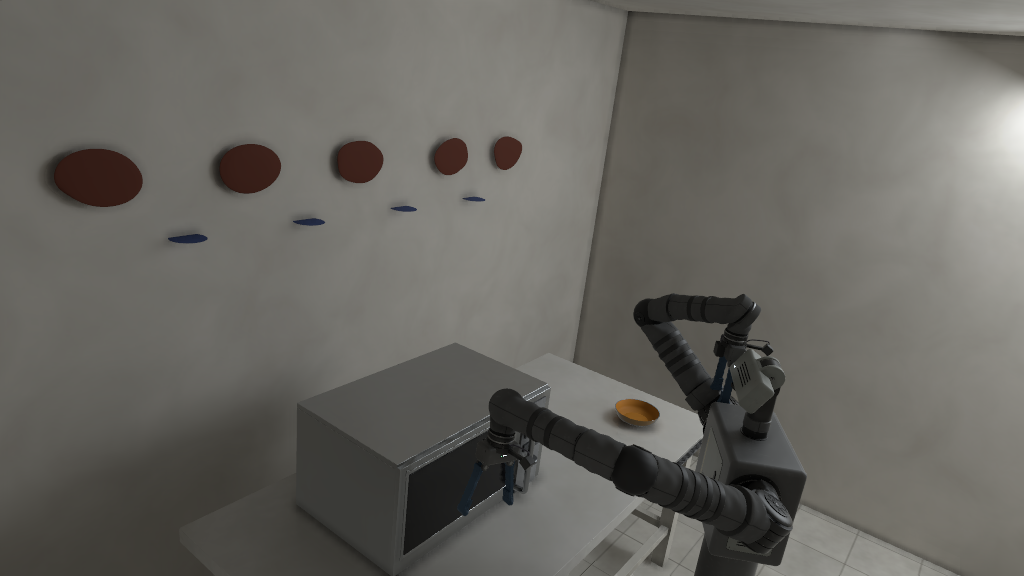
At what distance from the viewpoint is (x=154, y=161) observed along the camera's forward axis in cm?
192.7

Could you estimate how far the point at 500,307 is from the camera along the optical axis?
3565 millimetres

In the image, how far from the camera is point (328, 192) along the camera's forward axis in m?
2.450

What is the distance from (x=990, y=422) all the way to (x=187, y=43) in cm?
357.9

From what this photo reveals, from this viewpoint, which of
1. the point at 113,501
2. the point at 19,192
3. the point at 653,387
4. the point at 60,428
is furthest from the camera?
the point at 653,387

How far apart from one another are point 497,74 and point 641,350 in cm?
193.8

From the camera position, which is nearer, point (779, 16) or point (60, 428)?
point (60, 428)

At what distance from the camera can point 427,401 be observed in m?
2.070

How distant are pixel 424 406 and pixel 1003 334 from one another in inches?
103.33

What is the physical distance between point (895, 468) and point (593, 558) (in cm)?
160.6

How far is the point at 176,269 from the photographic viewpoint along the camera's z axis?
2073mm

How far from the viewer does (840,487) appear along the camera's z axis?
352.7 centimetres

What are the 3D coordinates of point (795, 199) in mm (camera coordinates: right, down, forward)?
(1439, -449, 3385)

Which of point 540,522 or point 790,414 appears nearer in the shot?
point 540,522

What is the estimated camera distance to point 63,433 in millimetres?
1944

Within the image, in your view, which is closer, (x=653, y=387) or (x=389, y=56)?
(x=389, y=56)

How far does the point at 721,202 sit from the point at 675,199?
26.6 cm

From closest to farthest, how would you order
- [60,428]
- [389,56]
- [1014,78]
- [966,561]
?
[60,428] → [389,56] → [1014,78] → [966,561]

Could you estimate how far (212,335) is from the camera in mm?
2239

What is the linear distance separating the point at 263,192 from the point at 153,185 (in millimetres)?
362

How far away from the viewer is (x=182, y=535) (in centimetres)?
192.9

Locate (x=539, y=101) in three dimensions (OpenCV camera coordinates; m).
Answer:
(0.137, -0.927, 3.315)

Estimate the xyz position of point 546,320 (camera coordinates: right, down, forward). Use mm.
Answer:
(207, 195, 3997)
